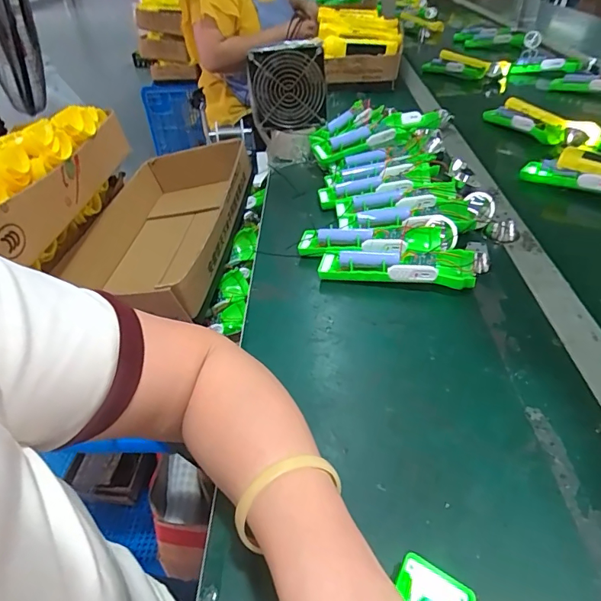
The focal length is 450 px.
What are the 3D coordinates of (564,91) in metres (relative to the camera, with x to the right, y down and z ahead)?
(0.621, -0.493, 1.055)

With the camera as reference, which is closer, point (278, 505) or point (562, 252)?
point (278, 505)

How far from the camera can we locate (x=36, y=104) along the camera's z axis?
1.173 m

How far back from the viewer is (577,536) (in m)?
0.286

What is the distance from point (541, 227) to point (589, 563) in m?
0.551

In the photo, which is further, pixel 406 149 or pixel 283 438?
pixel 406 149

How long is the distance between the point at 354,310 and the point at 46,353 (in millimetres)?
319

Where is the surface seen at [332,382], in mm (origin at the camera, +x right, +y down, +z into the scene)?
(29, 73, 400)

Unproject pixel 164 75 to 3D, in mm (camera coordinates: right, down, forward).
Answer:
(-645, -1064, 2122)

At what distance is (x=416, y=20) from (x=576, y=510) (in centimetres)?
188.0

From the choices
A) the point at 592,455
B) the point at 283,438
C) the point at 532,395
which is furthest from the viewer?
the point at 532,395

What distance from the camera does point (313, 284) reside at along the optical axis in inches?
20.33

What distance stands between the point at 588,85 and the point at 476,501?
3.530ft

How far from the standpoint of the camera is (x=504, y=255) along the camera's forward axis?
1.794 feet

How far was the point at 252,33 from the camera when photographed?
56.19 inches

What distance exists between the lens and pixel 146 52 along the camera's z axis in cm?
208.5

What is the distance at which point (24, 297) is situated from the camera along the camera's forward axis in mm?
219

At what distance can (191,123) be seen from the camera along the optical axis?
215.9 centimetres

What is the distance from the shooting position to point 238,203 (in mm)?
786

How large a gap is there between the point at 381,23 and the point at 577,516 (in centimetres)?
127.1

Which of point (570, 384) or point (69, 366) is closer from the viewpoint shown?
point (69, 366)

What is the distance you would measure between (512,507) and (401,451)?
81mm

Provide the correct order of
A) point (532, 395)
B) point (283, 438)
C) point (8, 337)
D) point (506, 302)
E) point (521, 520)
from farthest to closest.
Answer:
1. point (506, 302)
2. point (532, 395)
3. point (521, 520)
4. point (283, 438)
5. point (8, 337)
